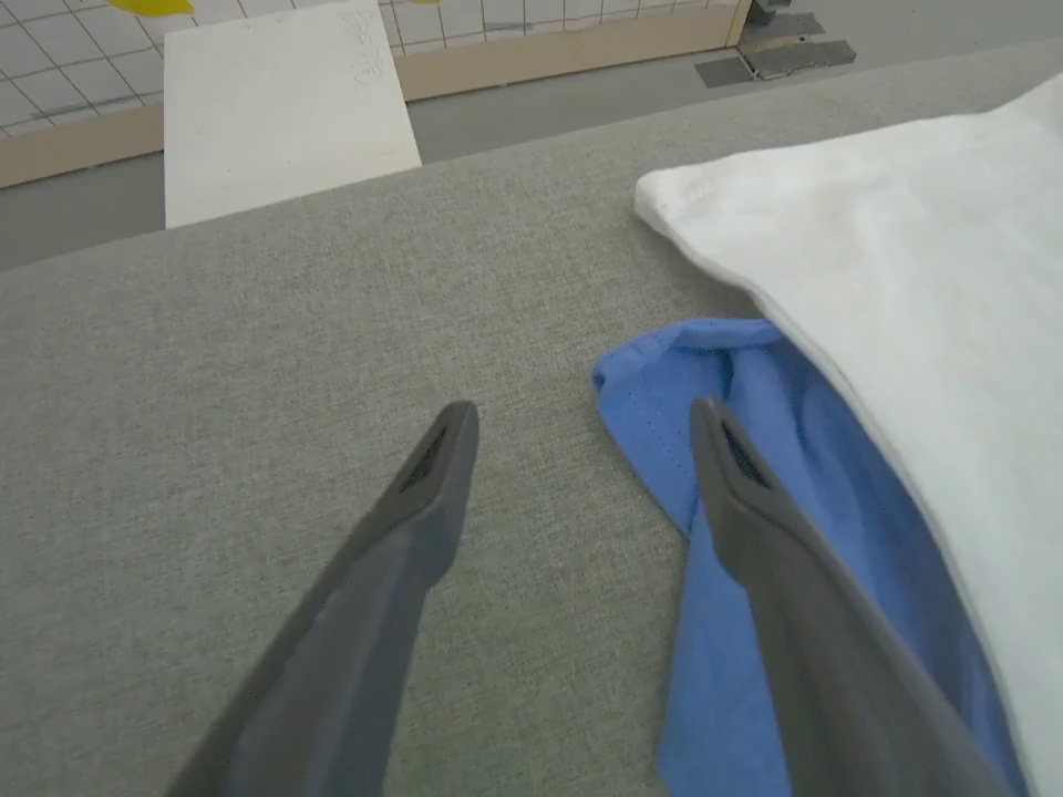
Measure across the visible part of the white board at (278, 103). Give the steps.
True span ≈ 22.0 cm
Edges: (164, 132), (395, 75)
Span in the image = sqrt((395 - 164)^2 + (132 - 75)^2) = 238 px
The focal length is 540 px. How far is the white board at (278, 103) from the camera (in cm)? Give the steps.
Depth = focal length * true span / span in the image = 540 * 22.0 / 238 = 49.9 cm
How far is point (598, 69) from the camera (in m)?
0.745
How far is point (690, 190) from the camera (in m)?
0.184
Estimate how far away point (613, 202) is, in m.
0.193
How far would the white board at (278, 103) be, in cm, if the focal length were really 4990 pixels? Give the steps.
Depth = focal length * true span / span in the image = 4990 * 22.0 / 238 = 461.3 cm
